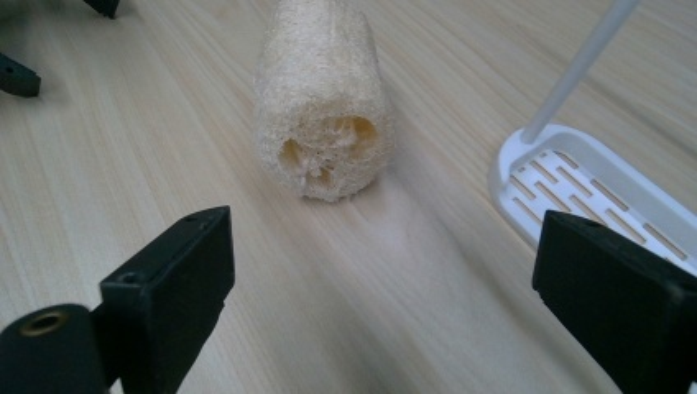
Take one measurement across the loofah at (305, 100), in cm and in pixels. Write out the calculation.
Real size ≈ 5.5 cm
Edges: (257, 100), (387, 100)
Size in the image = 387 − 257 = 130 px
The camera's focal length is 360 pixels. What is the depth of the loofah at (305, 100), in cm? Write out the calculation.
Distance from the camera = focal length × real size / size in the image = 360 × 5.5 / 130 = 15.2 cm
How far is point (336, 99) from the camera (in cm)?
13.9
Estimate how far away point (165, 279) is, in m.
0.061
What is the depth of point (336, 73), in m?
0.146
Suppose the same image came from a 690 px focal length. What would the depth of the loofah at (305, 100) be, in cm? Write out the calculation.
Distance from the camera = focal length × real size / size in the image = 690 × 5.5 / 130 = 29.2 cm
